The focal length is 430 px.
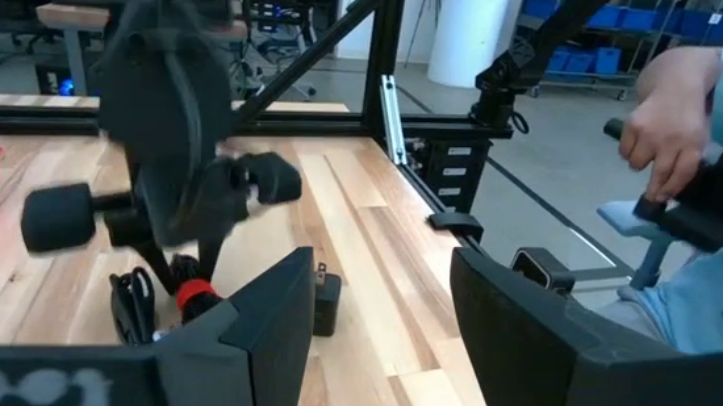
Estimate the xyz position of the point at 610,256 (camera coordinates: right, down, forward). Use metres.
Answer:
(1.191, 0.257, 2.073)

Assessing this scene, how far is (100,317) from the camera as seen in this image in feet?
1.050

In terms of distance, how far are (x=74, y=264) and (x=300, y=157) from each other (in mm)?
331

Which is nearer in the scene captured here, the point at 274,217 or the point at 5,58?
the point at 274,217

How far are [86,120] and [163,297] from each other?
1.339ft

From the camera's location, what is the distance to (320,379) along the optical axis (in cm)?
30.1

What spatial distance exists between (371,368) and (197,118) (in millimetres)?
215

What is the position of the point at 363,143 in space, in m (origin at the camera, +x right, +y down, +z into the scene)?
(0.003, -0.097, 0.700)

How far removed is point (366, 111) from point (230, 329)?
26.46 inches

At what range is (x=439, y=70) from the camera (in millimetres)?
4194

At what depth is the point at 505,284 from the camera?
82 mm

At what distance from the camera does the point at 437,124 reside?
30.10 inches

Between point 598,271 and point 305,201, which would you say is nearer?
point 305,201

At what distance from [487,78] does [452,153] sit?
0.145 metres

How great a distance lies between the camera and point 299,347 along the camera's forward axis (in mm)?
88

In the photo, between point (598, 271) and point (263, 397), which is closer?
point (263, 397)

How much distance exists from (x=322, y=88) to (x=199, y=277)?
11.081ft

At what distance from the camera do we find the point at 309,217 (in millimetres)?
484

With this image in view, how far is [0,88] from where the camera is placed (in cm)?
296.9

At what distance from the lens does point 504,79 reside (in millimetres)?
739

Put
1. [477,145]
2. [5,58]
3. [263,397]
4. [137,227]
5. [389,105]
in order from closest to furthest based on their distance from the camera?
1. [263,397]
2. [137,227]
3. [389,105]
4. [477,145]
5. [5,58]

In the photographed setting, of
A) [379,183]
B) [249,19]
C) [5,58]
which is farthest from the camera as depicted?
[5,58]

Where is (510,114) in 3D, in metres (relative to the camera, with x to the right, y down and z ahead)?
(0.277, -0.164, 0.797)
